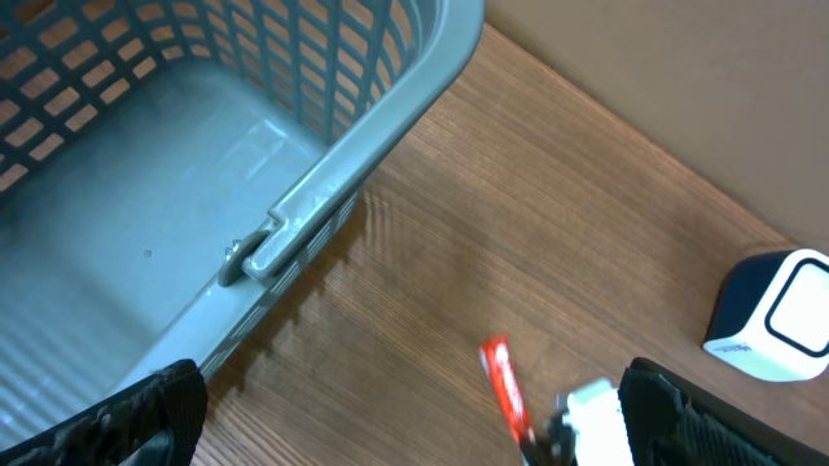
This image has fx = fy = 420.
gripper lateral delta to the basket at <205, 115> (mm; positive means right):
-204
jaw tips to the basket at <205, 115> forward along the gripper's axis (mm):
342
